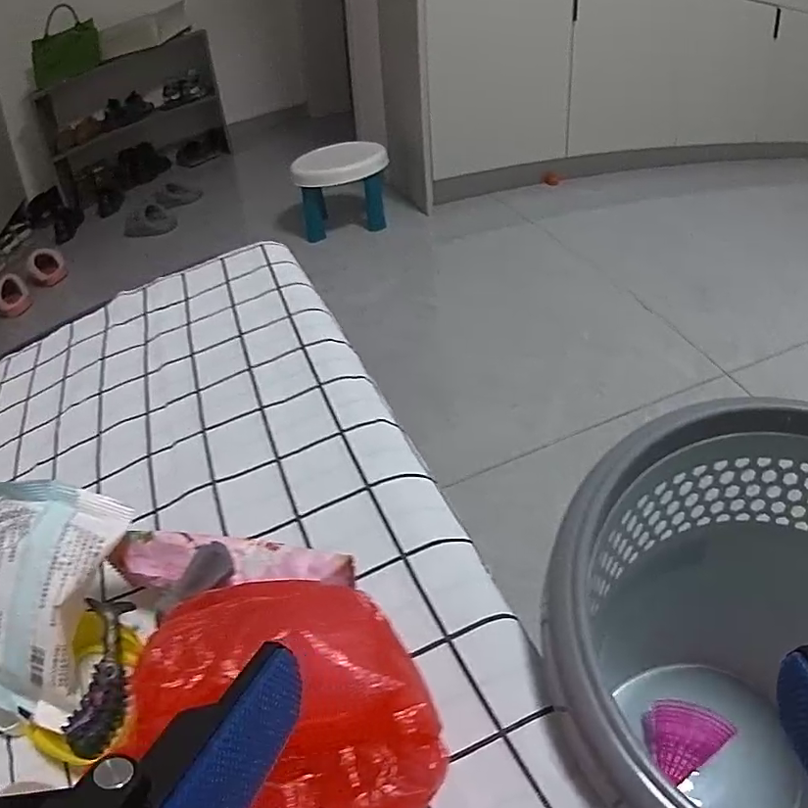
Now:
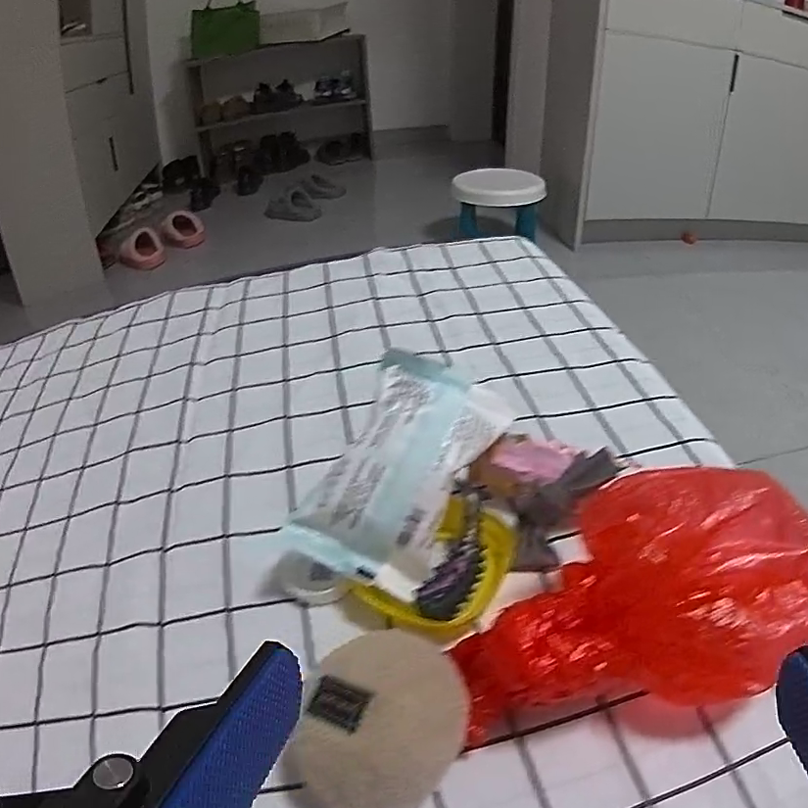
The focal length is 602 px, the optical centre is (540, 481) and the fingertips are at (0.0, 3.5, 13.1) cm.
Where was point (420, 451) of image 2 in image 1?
[25, 589]
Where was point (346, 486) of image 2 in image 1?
out of view
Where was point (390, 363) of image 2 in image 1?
[0, 495]
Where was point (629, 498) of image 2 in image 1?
[156, 639]
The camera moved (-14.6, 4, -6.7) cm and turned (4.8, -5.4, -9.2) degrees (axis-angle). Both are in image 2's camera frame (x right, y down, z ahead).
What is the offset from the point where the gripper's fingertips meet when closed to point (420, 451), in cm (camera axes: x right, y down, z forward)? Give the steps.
Same point in image 1: (25, 589)
Lens distortion: too large to triangulate
Depth by eye ≈ 25.8 cm
Right of the camera = (x - centre x) × depth / focal length = (420 - 540) × 25.8 / 602 = -5.1 cm
Down from the camera = (y - centre y) × depth / focal length = (451 - 481) × 25.8 / 602 = -1.3 cm
Offset = (right, down, depth) - fingertips = (-5.1, -1.3, 25.8) - (0.0, 3.5, 13.1) = (-5.1, -4.8, 12.7) cm
Would the fingertips close on that exact spot? no
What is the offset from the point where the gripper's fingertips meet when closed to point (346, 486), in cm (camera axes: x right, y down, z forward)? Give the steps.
Same point in image 1: out of view, so can't triangulate
Depth by eye ≈ 24.8 cm
Right of the camera ≈ -8.3 cm
Down from the camera ≈ 0.2 cm
Offset = (right, down, depth) - fingertips = (-8.3, 0.2, 24.8) - (0.0, 3.5, 13.1) = (-8.3, -3.3, 11.7) cm
Would the fingertips close on that exact spot? no
